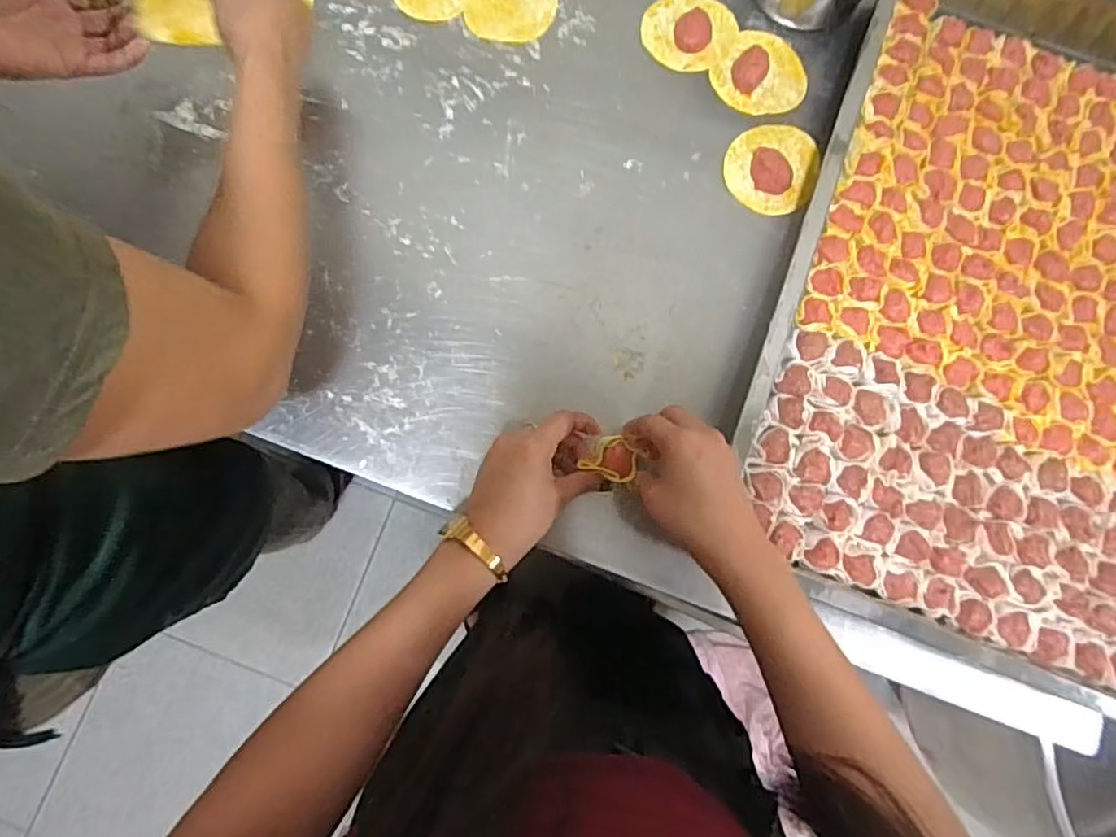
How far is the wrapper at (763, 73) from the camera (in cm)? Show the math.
Edges: (707, 73), (807, 73)
True size ≈ 9.1 cm
Size in the image = 807 − 707 = 100 px
Focal length ≈ 630 px
Distance = focal length × true size ÷ size in the image = 630 × 9.1 ÷ 100 = 57.3 cm
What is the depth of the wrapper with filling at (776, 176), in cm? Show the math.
Edges: (721, 170), (818, 170)
True size ≈ 8.5 cm
Size in the image = 818 − 721 = 97 px
Distance = focal length × true size ÷ size in the image = 630 × 8.5 ÷ 97 = 55.2 cm
